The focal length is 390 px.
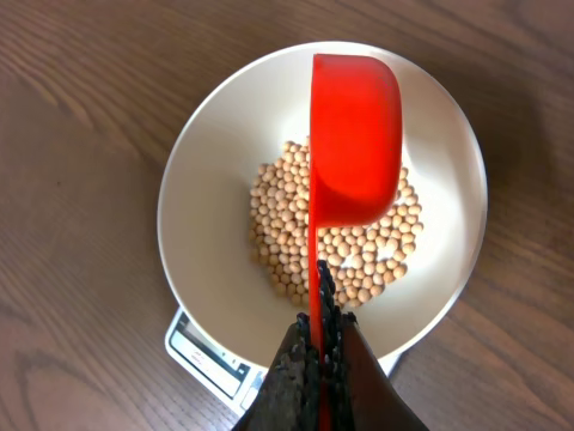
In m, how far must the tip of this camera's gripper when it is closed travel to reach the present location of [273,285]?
0.155

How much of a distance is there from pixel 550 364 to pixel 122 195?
356 mm

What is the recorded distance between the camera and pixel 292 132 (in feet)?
0.843

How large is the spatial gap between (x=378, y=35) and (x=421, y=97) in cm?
14.6

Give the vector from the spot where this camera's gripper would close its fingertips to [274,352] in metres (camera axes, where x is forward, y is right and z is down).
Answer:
(0.096, -0.012, 0.033)

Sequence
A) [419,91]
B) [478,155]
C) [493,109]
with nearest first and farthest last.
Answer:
1. [478,155]
2. [419,91]
3. [493,109]

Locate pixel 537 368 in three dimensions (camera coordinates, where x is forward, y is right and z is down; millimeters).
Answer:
(226, 153, 93)

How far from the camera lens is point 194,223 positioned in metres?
0.232

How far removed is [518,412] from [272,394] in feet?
0.763

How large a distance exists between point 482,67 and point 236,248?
8.55 inches

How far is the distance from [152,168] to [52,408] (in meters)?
0.224

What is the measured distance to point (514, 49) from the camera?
26.5 cm

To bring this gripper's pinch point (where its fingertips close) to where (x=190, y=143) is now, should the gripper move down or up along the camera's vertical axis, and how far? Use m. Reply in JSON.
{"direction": "up", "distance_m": 0.076}

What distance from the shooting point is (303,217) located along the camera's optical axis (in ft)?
0.809

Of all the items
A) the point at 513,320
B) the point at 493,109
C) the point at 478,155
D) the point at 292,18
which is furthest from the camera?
the point at 292,18

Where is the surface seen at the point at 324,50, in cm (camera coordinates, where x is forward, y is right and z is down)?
(20.2, 2.0, -8.7)

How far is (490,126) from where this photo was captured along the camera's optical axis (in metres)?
0.261

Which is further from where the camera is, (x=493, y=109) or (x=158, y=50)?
(x=158, y=50)

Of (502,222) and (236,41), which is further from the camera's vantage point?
(236,41)

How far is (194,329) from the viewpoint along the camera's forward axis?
29.4 centimetres

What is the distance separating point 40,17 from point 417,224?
1.590 ft

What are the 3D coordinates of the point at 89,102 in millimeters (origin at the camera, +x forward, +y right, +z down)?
(402, -199, -114)

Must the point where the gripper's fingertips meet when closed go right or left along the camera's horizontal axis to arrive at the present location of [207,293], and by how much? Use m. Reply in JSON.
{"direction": "left", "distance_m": 0.049}

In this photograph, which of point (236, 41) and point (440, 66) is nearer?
point (440, 66)

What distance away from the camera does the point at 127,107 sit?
382mm

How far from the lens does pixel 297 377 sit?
0.068m

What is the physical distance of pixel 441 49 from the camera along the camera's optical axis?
0.284 metres
